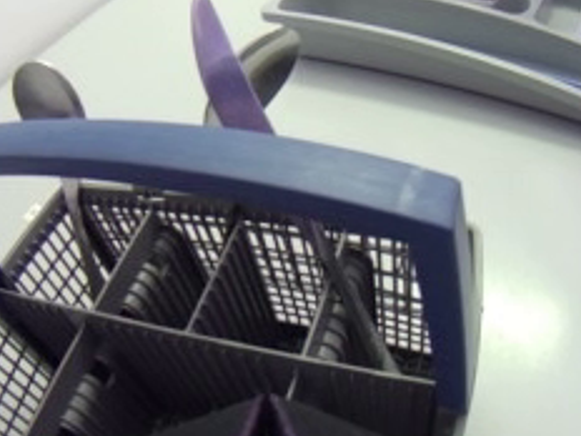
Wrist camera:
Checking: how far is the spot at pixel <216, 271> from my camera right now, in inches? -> Roughly 10.0 inches from the viewpoint.
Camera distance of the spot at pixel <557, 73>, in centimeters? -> The spot at pixel <557, 73> sits about 47.3 centimeters away.
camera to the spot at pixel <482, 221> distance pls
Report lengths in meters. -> The spot at pixel <482, 221> sits about 0.379 meters away.
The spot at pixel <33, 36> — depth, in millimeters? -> It's about 723 millimeters away.
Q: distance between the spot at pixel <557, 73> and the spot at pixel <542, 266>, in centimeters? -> Estimated: 22.5 centimeters.
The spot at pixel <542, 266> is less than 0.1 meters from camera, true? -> no
